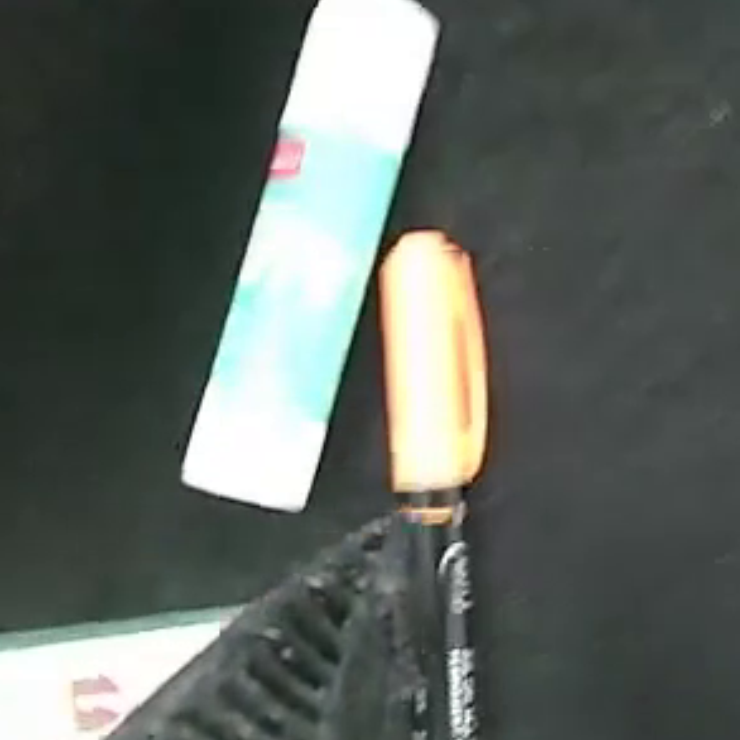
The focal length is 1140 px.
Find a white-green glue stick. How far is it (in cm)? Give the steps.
Location: (311, 274)
Edges: (253, 227), (374, 262)
Size in the image = √((374 − 253)² + (262 − 227)²) = 126 px
True size ≈ 2.0 cm
Distance from the camera = focal length × true size ÷ size in the image = 1140 × 2.0 ÷ 126 = 18.1 cm
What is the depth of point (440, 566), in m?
0.19
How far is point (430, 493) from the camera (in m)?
0.20
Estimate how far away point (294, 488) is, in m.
0.18
